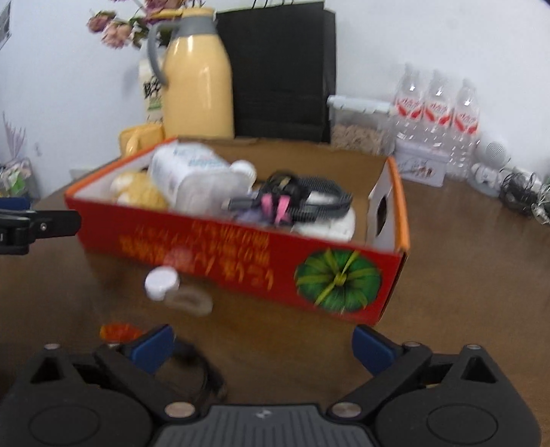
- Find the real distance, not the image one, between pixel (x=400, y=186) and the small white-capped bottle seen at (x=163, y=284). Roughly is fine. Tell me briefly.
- Roughly 23 centimeters in a straight line.
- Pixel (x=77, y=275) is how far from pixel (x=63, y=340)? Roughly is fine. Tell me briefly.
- About 9 centimeters apart.
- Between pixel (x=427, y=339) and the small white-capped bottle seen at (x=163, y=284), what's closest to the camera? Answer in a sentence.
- The nearer one is pixel (x=427, y=339).
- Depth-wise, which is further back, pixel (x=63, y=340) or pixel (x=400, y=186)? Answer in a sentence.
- It would be pixel (x=400, y=186).
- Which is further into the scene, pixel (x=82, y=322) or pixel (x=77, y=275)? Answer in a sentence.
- The more distant is pixel (x=77, y=275).
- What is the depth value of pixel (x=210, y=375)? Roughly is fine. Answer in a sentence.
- The camera is 16 centimeters from pixel (x=210, y=375).
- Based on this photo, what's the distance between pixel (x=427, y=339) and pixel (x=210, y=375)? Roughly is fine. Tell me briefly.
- Around 16 centimeters, point to point.
